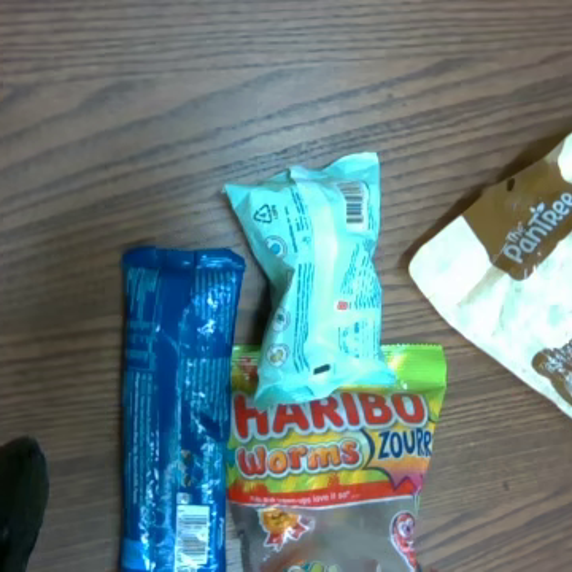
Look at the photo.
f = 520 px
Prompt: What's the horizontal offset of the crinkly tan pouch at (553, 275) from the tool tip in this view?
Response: 14.5 centimeters to the right.

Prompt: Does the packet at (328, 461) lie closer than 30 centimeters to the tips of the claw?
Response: Yes.

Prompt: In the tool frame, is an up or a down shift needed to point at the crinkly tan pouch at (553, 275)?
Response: Down.

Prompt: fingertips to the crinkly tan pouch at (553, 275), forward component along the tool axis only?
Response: 20.7 centimeters.

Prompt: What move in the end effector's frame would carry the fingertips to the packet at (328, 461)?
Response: 1.0 centimeters to the right, 12.3 centimeters down and 12.6 centimeters forward.

